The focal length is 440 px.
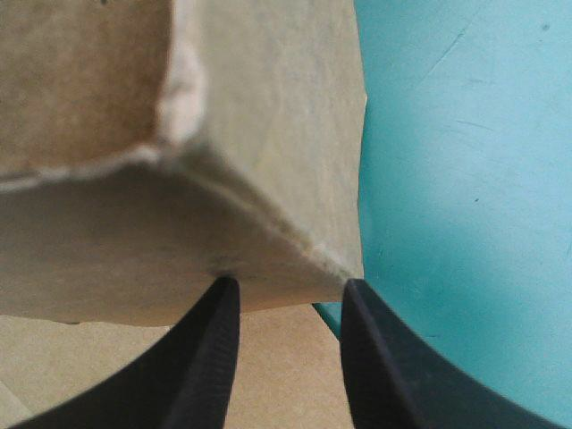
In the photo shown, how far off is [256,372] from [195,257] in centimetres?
15.9

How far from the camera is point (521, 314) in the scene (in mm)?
205

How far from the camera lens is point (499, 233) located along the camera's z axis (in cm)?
21.0

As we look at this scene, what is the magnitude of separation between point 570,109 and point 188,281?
0.187 meters

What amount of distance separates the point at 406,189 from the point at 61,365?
24.4 centimetres

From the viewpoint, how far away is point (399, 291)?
0.729ft

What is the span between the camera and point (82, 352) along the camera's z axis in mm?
284

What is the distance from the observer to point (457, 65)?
22.1 cm

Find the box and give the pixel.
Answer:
[268, 133]

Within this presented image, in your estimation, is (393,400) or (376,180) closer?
(393,400)

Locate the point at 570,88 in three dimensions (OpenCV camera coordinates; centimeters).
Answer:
(13.1, -4.8, 20.4)

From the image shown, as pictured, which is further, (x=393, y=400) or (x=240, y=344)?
(x=240, y=344)

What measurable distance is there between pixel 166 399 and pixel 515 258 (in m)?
0.188

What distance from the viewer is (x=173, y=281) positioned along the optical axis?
12.6cm

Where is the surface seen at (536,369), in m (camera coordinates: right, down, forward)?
(0.113, 0.079, 0.201)

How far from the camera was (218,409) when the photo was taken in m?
0.096

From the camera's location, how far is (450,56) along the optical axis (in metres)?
0.222
